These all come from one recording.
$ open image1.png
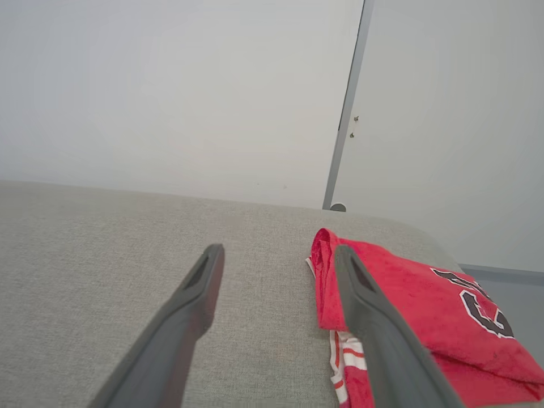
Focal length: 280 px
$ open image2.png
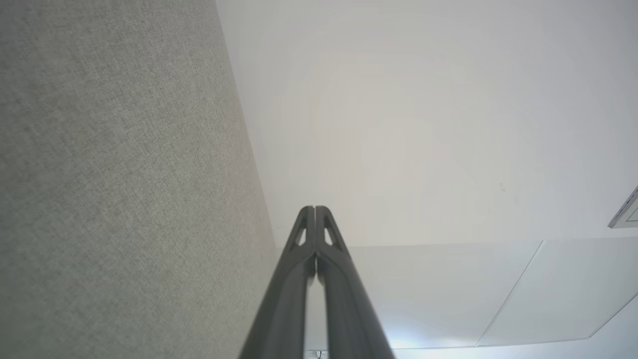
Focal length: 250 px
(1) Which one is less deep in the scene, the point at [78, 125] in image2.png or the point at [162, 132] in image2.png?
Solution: The point at [78, 125] in image2.png
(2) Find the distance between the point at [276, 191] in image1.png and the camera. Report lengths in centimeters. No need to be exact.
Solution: Approx. 70 centimetres
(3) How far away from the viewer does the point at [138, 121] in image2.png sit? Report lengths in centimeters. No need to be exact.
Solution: Approx. 17 centimetres
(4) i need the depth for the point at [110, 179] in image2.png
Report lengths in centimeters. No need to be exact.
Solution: Approx. 14 centimetres
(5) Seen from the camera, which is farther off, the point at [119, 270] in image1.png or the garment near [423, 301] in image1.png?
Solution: The point at [119, 270] in image1.png
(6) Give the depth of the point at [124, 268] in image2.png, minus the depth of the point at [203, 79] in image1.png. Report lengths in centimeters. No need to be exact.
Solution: -42 centimetres
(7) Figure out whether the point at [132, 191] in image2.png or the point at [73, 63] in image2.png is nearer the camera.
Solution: The point at [73, 63] in image2.png
